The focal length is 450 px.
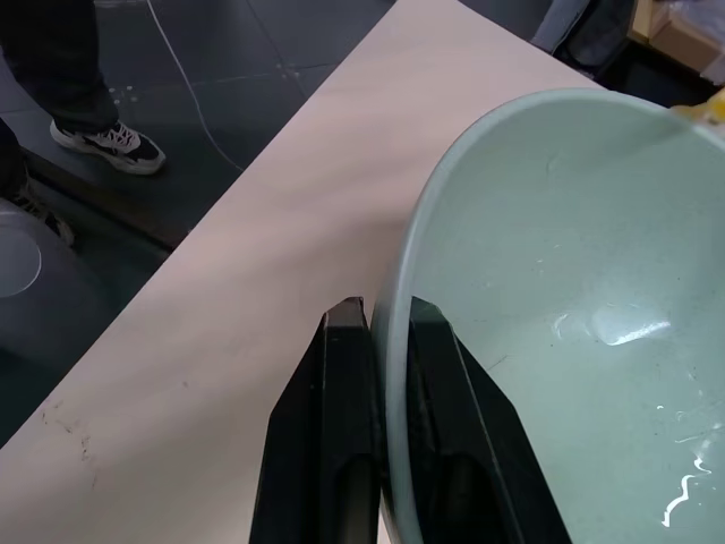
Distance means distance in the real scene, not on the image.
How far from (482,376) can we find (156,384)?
0.20 meters

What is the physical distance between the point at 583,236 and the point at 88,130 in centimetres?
106.4

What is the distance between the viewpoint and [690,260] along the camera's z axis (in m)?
0.14

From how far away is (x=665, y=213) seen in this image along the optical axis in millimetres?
132

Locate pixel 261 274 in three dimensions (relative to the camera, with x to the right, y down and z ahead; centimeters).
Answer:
(-5.6, 0.2, 26.3)

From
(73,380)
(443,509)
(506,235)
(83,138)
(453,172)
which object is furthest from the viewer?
(83,138)

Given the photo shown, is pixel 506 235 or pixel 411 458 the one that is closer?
pixel 411 458

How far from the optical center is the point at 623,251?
0.454 feet

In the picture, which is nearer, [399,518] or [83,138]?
[399,518]

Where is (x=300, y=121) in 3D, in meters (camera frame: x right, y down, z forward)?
(-0.040, -0.107, 0.320)

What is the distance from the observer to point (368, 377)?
6.6 cm

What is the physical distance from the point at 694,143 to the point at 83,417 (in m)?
0.25

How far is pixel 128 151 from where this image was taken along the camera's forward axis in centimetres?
98.6

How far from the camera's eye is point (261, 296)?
0.26 meters

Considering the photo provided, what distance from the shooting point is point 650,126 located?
11.1 centimetres

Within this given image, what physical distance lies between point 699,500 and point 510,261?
9.6 cm

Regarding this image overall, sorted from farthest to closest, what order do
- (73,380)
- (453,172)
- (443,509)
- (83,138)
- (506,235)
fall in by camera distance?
(83,138) > (73,380) > (506,235) > (453,172) > (443,509)

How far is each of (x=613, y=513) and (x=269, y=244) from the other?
21.2 cm

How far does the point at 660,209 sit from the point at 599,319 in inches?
1.50

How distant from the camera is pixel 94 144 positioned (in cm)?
98.4

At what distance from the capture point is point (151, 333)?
22.9 cm

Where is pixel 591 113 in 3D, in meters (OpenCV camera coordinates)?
(0.054, -0.036, 0.102)
